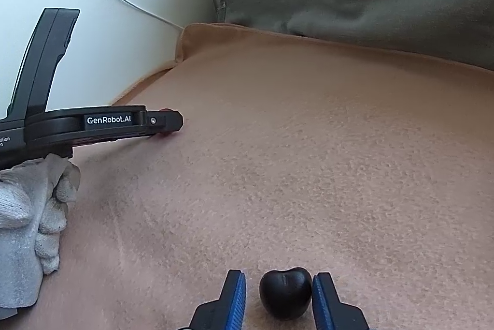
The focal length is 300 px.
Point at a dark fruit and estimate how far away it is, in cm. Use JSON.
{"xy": [285, 291], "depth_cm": 12.2}
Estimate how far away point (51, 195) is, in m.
0.17
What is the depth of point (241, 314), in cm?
10.9
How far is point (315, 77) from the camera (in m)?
0.28
